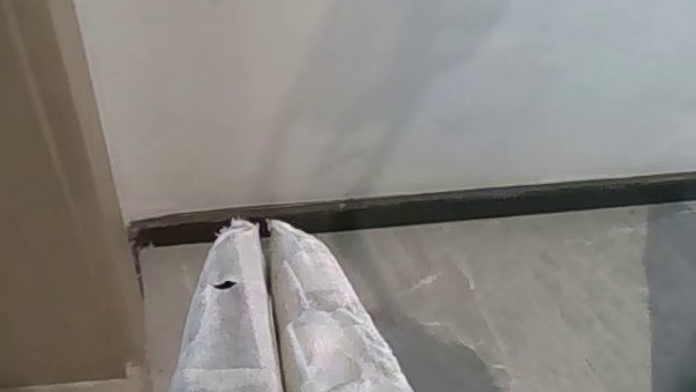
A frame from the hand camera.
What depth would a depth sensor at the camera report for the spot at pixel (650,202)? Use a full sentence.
From the look of it, the spot at pixel (650,202) is 91.9 centimetres from the camera.

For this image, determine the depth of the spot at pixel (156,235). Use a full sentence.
The spot at pixel (156,235) has a depth from the camera of 78.8 centimetres.

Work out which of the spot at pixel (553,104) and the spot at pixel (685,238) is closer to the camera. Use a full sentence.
For the spot at pixel (553,104) versus the spot at pixel (685,238), closer to the camera is the spot at pixel (553,104).

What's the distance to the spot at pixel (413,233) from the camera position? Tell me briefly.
The spot at pixel (413,233) sits 85.4 centimetres from the camera.

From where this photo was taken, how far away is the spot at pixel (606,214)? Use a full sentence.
From the lens, the spot at pixel (606,214) is about 90.5 centimetres away.

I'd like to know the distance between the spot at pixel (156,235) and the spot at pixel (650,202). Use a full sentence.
The distance separating the spot at pixel (156,235) and the spot at pixel (650,202) is roughly 54.9 centimetres.

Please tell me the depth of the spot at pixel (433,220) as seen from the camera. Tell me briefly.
The spot at pixel (433,220) sits 86.1 centimetres from the camera.

